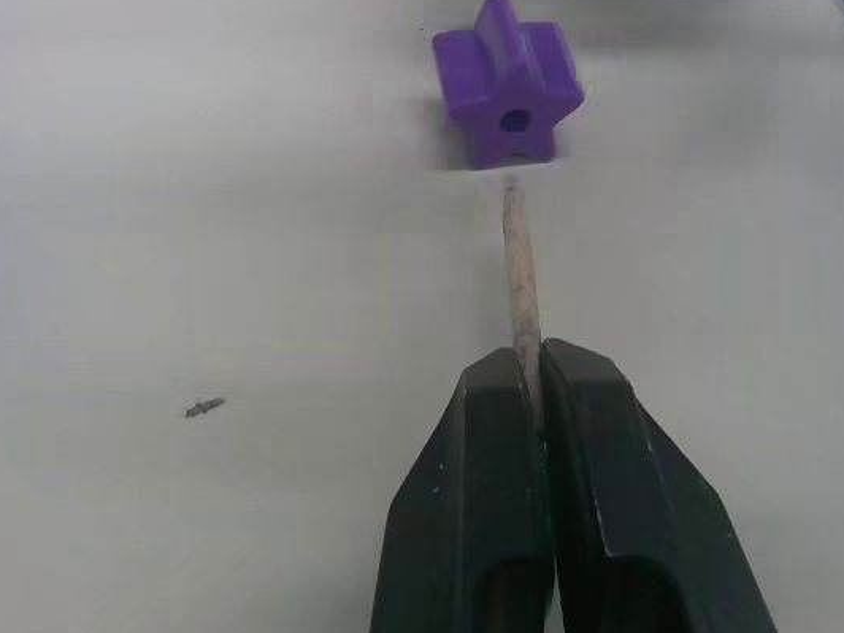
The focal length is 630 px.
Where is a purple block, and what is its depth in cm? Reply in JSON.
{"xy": [508, 75], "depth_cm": 13.8}
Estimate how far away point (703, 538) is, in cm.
6.2
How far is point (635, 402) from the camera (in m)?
0.073
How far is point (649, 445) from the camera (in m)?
0.068
